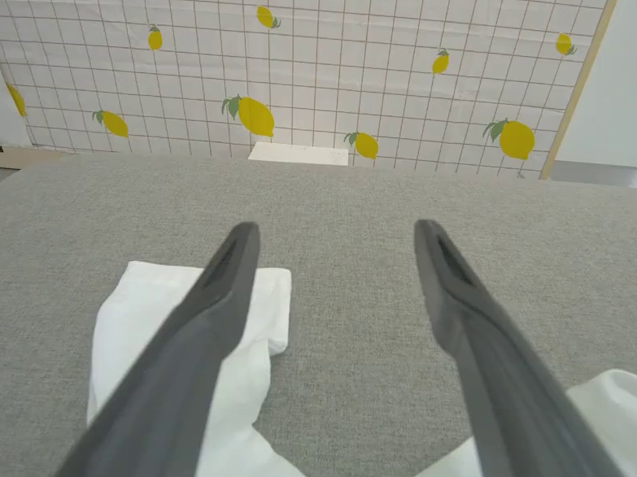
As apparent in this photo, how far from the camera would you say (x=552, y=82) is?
785 mm

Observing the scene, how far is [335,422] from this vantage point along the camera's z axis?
0.197 m

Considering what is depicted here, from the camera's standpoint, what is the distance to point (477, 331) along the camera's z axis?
0.268 ft

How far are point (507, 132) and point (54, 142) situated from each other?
107.4 centimetres

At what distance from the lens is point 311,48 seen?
30.71 inches

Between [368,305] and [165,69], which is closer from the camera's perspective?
[368,305]

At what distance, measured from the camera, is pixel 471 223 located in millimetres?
330

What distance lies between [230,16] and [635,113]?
1.026 metres

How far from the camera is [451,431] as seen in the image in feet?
0.640

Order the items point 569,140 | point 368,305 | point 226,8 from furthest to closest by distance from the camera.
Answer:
point 569,140, point 226,8, point 368,305

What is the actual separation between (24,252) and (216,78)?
648 mm

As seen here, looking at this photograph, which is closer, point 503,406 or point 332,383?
point 503,406

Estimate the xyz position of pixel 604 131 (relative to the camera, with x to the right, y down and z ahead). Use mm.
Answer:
(759, -284, 1014)

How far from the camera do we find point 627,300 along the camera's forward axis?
0.264m

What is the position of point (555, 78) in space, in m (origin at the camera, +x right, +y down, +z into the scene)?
(0.485, -0.328, 0.780)

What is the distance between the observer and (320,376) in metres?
0.215

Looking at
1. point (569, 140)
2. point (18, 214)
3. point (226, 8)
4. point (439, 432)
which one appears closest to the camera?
point (439, 432)

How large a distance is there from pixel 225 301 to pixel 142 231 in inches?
9.89

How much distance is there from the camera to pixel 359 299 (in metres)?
0.256

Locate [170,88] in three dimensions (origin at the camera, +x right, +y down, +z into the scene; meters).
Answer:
(-0.326, -0.330, 0.853)

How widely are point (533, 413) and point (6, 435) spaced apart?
8.99 inches

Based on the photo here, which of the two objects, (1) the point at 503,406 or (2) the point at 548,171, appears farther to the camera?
(2) the point at 548,171

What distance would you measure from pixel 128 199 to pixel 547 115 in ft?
2.786
